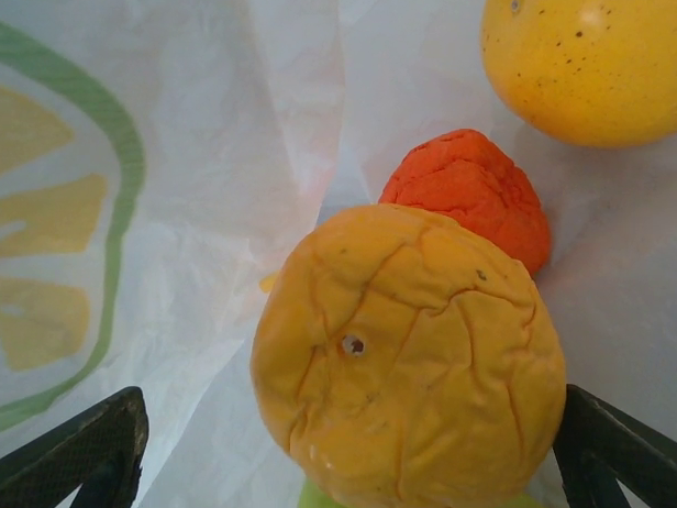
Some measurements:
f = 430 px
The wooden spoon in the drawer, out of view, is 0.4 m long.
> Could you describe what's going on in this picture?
A wrinkled, yellow-orange round object sits between two dark gripper fingers, above a pale, creased sheet. A smaller bright orange-red lump peeks out from behind it, and a smooth yellow round object with dark specks is in the upper right corner. On the left, the sheet has a printed design that looks like a citrus slice with a green rim.
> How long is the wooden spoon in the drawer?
0.4 m
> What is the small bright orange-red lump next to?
It is next to the big wrinkled yellow-orange round object, partly hidden behind it.
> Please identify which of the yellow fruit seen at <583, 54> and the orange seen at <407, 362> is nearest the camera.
Going with the orange.
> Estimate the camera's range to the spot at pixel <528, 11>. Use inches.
Looks like 4.5 inches.
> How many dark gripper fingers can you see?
Two
